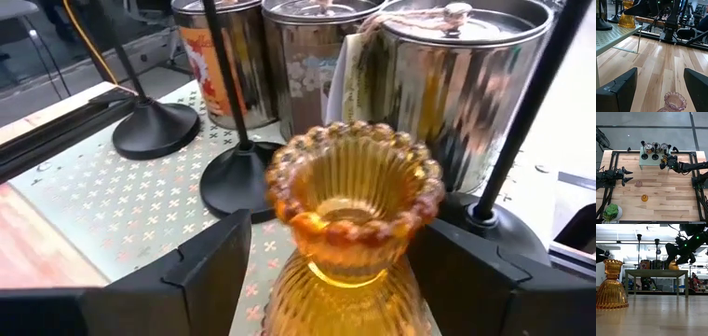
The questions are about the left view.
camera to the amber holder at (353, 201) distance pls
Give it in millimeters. The amber holder at (353, 201) sits about 87 millimeters away.
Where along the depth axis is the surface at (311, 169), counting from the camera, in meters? Close to 0.080 meters.
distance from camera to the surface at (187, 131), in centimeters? 23.8 centimeters or so.
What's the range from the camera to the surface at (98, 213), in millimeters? 189 millimeters, roughly.
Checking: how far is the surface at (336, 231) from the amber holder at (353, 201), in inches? Roughly 1.2 inches.
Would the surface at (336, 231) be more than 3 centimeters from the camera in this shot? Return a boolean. true
